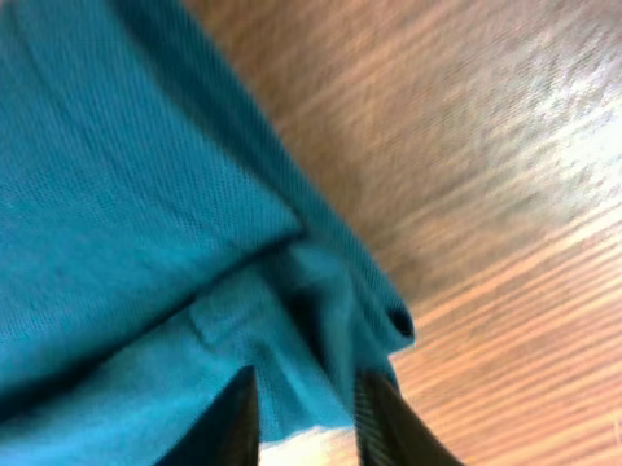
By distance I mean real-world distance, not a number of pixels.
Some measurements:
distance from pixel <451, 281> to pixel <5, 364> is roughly 15.2cm
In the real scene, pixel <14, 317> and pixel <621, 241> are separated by 19.2cm, point to point.
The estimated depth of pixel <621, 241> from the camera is 13.1cm.
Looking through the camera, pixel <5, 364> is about 14.1cm away.
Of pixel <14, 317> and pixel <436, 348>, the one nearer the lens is pixel <14, 317>.
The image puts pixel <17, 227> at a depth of 11.4cm.
